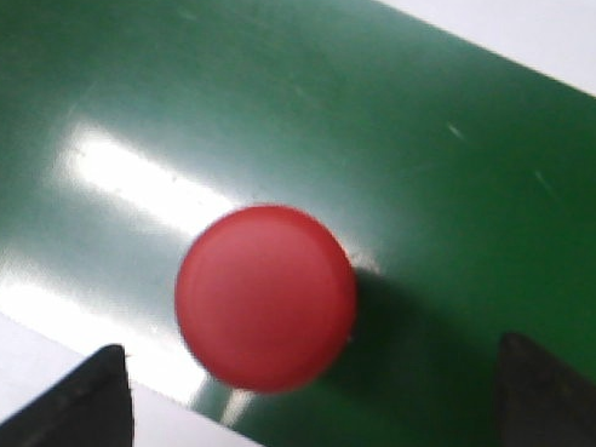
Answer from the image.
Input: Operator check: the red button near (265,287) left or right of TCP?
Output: Left
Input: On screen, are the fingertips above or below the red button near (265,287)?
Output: Below
